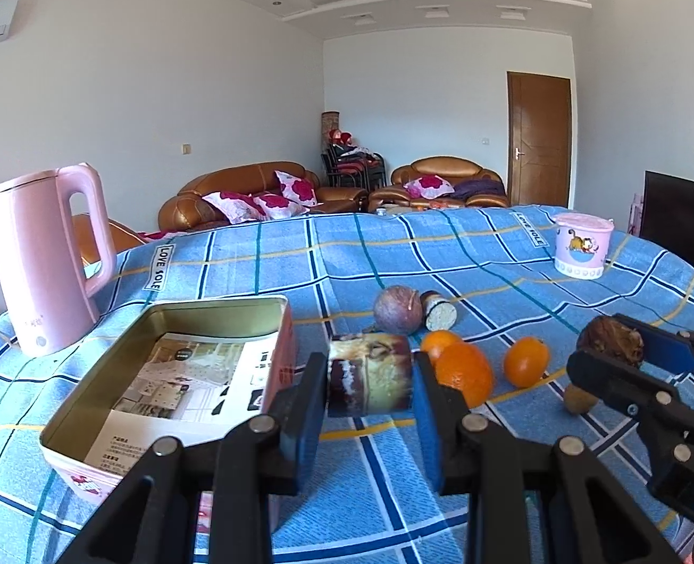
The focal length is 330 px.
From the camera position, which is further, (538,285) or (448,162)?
(448,162)

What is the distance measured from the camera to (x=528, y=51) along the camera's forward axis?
9.707ft

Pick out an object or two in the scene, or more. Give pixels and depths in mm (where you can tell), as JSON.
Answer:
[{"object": "purple fruit", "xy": [398, 308], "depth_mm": 279}, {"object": "pink cartoon tub", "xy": [582, 245], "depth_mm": 375}, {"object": "open pink tin box", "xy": [175, 383], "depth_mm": 242}, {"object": "small brown fruit", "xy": [577, 399], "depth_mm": 173}, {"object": "pink kettle", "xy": [48, 256]}, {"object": "blue checked tablecloth", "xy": [377, 501], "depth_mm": 145}]

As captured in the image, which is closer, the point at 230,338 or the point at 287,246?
the point at 230,338

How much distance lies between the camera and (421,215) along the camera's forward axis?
0.533 m

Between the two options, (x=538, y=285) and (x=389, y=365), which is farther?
(x=538, y=285)

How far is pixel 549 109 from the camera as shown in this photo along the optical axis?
10.456 ft

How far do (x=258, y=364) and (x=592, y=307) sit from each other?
1.233 ft

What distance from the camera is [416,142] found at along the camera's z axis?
157.96 inches

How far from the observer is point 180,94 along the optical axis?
7.190 ft

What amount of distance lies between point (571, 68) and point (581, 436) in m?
4.802

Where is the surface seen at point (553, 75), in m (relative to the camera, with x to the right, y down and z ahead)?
(2.639, -2.707, 2.964)

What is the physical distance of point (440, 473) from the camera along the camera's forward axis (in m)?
0.066

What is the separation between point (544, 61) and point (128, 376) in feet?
15.919

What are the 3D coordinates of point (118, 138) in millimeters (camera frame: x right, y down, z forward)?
(-1705, -1044, 1790)

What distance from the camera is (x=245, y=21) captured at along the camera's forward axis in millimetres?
2566

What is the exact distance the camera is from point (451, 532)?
119mm

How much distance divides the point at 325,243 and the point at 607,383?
40.9 centimetres
